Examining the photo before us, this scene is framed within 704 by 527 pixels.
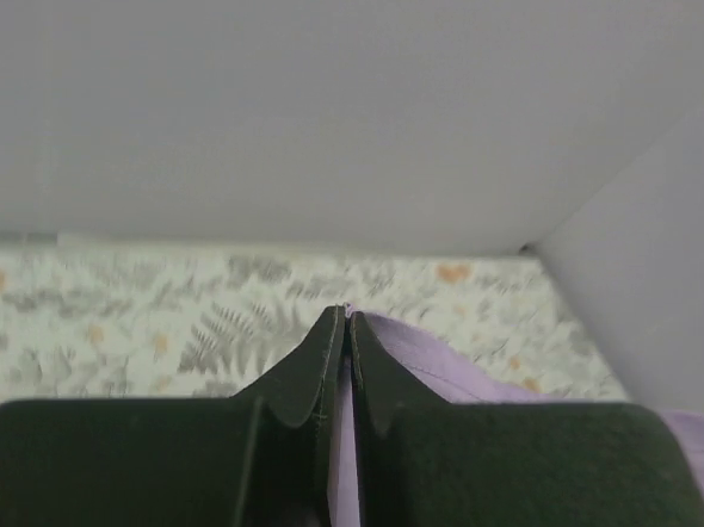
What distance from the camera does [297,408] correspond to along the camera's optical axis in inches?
2.89

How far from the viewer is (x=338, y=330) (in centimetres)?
12.3

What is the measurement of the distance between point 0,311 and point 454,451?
1.607 ft

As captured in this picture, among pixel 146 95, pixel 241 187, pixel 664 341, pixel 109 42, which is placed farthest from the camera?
pixel 664 341

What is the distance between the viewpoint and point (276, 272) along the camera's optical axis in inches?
22.69

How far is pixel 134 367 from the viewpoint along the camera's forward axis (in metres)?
0.427

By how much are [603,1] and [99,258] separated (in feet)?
1.935

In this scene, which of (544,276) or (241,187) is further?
(544,276)

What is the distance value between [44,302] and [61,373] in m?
0.075

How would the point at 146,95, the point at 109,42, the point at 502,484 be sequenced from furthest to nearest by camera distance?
1. the point at 146,95
2. the point at 109,42
3. the point at 502,484

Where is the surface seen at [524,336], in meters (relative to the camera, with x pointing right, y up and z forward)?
(0.264, -0.112, 0.717)

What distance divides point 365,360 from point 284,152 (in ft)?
1.438

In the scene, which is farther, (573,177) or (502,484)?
(573,177)

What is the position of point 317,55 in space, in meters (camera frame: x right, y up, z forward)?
(-0.031, 0.191, 0.428)

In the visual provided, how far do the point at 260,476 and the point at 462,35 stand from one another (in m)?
0.505

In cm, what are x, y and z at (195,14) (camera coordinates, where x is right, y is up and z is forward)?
(-12.3, 19.5, 36.3)

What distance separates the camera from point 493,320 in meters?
0.709

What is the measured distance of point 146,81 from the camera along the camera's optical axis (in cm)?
39.3

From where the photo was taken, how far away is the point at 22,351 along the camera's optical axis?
0.393m

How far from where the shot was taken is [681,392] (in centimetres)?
70.9

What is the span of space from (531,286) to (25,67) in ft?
2.473

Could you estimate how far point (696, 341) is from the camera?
0.695 metres

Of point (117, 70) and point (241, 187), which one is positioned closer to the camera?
point (117, 70)
